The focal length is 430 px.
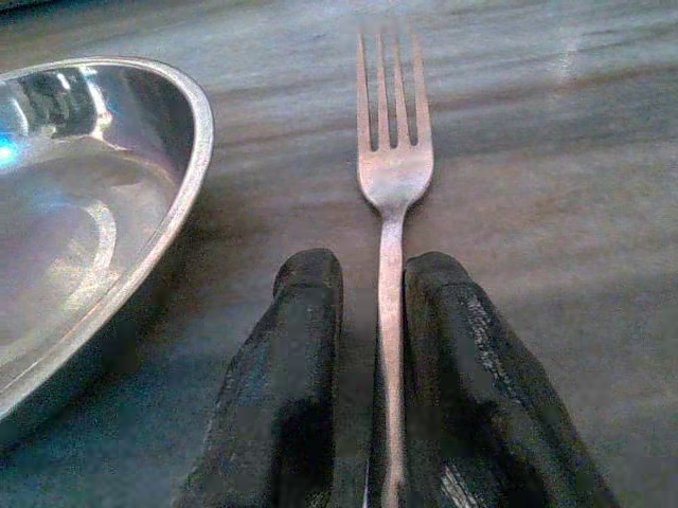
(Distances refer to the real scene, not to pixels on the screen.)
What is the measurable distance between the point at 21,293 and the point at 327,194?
0.09 meters

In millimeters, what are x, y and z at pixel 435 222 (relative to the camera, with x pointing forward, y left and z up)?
(115, -26, 7)

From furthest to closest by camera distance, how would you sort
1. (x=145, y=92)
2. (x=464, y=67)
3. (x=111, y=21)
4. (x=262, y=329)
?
(x=111, y=21) > (x=464, y=67) > (x=145, y=92) > (x=262, y=329)

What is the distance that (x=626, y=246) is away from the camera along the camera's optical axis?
0.330 ft

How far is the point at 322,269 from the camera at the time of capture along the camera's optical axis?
98 millimetres

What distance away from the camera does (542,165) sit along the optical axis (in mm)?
123

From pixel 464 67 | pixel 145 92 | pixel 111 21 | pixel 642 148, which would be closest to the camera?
pixel 642 148

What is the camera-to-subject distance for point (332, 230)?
119mm

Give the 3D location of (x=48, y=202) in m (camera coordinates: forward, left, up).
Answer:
(0.147, 0.100, 0.016)

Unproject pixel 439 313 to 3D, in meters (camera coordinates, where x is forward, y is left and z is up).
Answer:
(0.073, -0.017, -0.011)

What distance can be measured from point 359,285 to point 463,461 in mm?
54

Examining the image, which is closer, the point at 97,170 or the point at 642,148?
the point at 642,148

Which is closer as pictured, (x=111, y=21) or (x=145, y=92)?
(x=145, y=92)

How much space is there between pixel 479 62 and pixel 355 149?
0.213 ft

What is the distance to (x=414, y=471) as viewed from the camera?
0.254 feet

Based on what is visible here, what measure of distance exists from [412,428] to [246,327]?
0.04 meters

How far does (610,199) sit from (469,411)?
0.08m

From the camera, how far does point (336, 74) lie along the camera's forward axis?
174 millimetres

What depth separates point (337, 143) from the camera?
144 mm

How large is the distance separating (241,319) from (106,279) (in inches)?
1.76

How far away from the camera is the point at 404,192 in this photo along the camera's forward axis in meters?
0.12

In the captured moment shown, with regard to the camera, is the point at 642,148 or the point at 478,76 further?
the point at 478,76

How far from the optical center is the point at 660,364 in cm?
8.2
